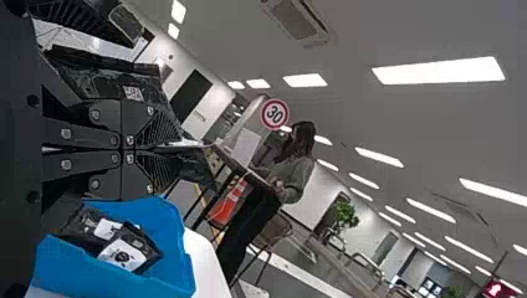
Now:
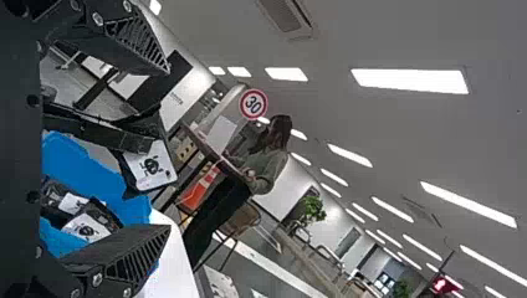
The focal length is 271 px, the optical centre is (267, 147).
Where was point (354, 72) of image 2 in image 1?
[376, 71]
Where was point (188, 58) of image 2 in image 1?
[207, 76]
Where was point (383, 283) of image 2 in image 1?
[428, 290]
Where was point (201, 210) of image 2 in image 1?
[233, 224]
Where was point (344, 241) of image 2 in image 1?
[381, 246]
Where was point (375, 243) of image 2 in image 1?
[415, 247]
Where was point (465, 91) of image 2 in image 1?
[500, 77]
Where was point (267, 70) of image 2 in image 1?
[286, 79]
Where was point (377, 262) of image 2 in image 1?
[419, 267]
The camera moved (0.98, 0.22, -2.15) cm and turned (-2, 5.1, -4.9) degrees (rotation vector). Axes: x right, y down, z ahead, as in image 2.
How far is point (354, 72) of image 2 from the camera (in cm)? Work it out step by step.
Match in image 1: (376, 71)
Lens distortion: small
With the camera's turn undone = (376, 71) rotated by (2, -5.1, 4.9) degrees = (356, 72)
Shift in x = 356 - 354 = 2 px, too small to triangulate
Depth by eye ≈ 301.6 cm
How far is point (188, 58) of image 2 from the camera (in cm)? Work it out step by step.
Match in image 1: (207, 76)
Lens distortion: small
With the camera's turn undone = (207, 76) rotated by (2, -5.1, 4.9) degrees = (187, 58)
Shift in x = 187 - 188 = -1 px, too small to triangulate
Depth by eye ≈ 704.0 cm
